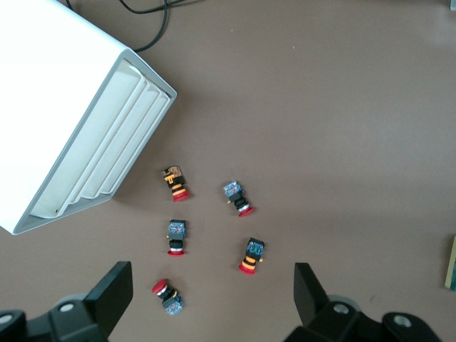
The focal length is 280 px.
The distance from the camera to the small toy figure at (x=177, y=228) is 24.2 inches.
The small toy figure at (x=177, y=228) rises 1.0 inches from the table.
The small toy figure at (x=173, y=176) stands 1.4 inches high.
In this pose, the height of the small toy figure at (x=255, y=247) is 1.2 inches.
